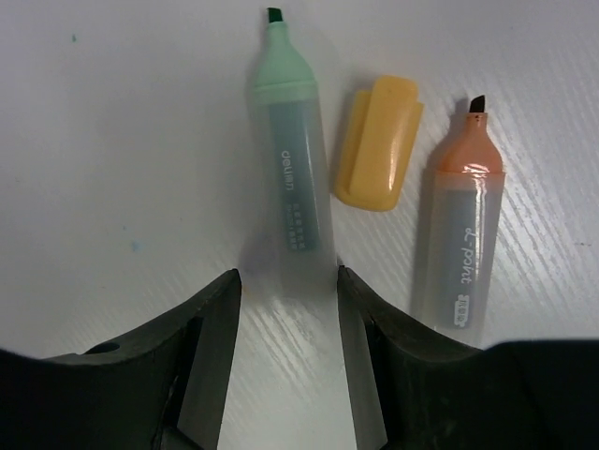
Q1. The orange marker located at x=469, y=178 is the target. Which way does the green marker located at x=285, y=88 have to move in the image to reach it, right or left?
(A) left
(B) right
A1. (B)

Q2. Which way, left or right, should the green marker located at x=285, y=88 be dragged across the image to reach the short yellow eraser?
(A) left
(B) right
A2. (B)

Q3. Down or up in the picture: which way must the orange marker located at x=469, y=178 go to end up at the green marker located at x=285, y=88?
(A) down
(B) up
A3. (B)

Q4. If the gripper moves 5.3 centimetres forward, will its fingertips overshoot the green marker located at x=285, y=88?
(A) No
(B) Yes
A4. (B)

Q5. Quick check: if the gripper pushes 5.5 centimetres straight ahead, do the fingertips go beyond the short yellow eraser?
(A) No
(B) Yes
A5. (B)

